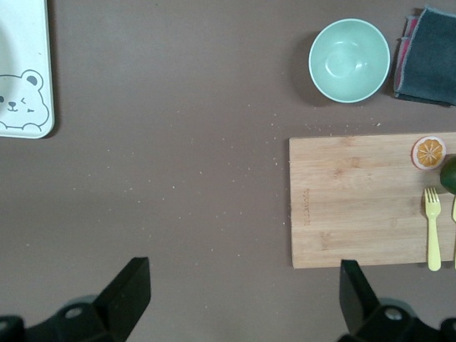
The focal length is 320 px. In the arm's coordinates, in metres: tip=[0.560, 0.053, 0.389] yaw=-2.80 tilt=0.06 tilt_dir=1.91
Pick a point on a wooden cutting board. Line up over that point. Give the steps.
Wooden cutting board: at (357, 185)
Spot straight below the gripper: (260, 145)
Gap right in the image ≈ 0.164 m
Gap up in the image ≈ -0.071 m
Image right, in the arm's axes = (cos(yaw), sin(yaw)) = (cos(-2.80), sin(-2.80)) = (-0.942, -0.335)
Image up, in the arm's axes = (-sin(yaw), cos(yaw)) = (0.335, -0.942)
Move = gap right × image right + gap up × image up = 0.164 × (-0.942, -0.335) + (-0.071) × (0.335, -0.942) = (-0.178, 0.012) m
New position = tip + move = (0.560, 0.053) + (-0.178, 0.012) = (0.382, 0.065) m
Distance to move = √((-0.178)² + 0.012²) = 0.178 m
Lined up before the move (within 0.02 m)? 0.178 ≥ 0.02, so no
